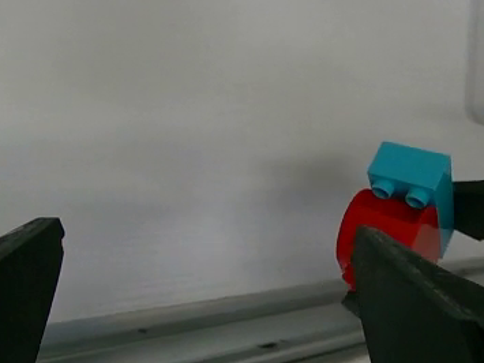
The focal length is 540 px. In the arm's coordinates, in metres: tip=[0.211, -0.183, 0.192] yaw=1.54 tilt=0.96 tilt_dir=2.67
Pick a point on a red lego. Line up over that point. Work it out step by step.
Red lego: at (408, 224)
Where the gripper would land: (49, 188)
Error right in the image ≈ 0.113 m
Error up in the image ≈ -0.008 m
Image right, in the arm's axes = (cos(yaw), sin(yaw)) = (cos(1.54), sin(1.54)) = (0.031, 1.000)
Image up, in the arm's axes = (-sin(yaw), cos(yaw)) = (-1.000, 0.031)
Move = error right * image right + error up * image up = 0.113 * (0.031, 1.000) + (-0.008) * (-1.000, 0.031) = (0.012, 0.113) m
Goal = tip + move = (0.211, -0.183) + (0.012, 0.113) = (0.223, -0.070) m
Distance to move = sqrt(0.012^2 + 0.113^2) = 0.114 m
Lined up before moving (within 0.02 m)? 0.114 >= 0.02, so no
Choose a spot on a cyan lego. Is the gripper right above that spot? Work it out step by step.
Cyan lego: at (413, 175)
Where the gripper would land: (49, 188)
Error right in the image ≈ 0.119 m
Error up in the image ≈ 0.013 m
Image right, in the arm's axes = (cos(yaw), sin(yaw)) = (cos(1.54), sin(1.54)) = (0.031, 1.000)
Image up, in the arm's axes = (-sin(yaw), cos(yaw)) = (-1.000, 0.031)
Move = error right * image right + error up * image up = 0.119 * (0.031, 1.000) + 0.013 * (-1.000, 0.031) = (-0.009, 0.119) m
Goal = tip + move = (0.211, -0.183) + (-0.009, 0.119) = (0.202, -0.064) m
Distance to move = sqrt((-0.009)^2 + 0.119^2) = 0.119 m
Lined up (within 0.02 m)? 0.119 >= 0.02, so no
